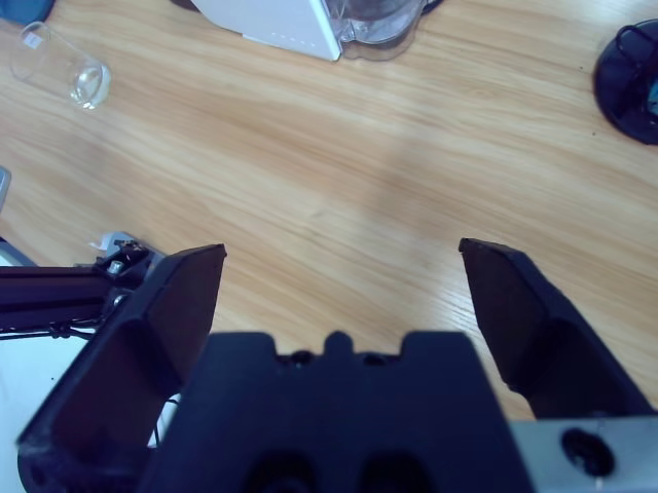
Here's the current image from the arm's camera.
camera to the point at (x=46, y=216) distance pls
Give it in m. 0.426 m
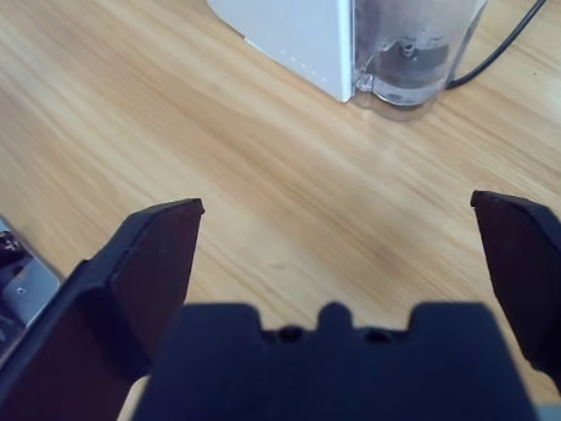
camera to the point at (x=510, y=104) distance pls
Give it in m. 0.301 m
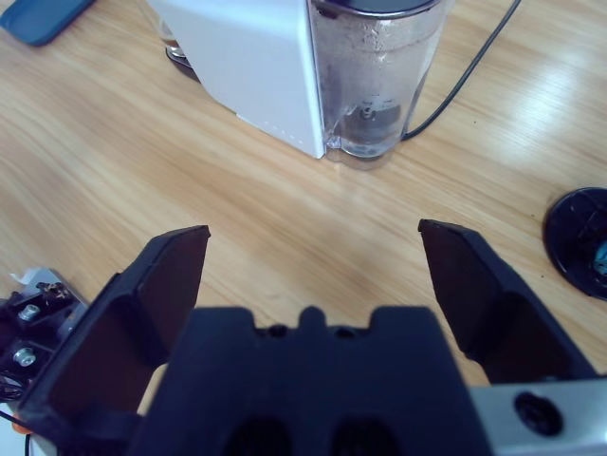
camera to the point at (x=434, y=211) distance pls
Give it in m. 0.288 m
